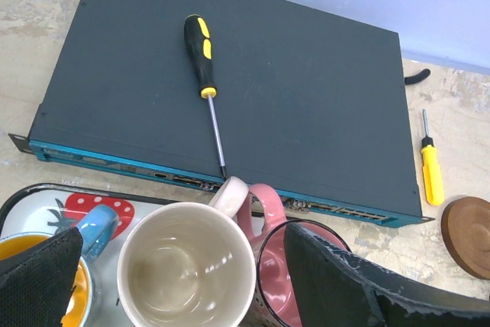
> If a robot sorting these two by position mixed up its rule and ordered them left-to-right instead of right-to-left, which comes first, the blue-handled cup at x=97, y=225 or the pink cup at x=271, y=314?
The blue-handled cup.
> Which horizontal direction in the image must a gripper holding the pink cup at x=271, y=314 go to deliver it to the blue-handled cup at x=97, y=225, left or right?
Left.
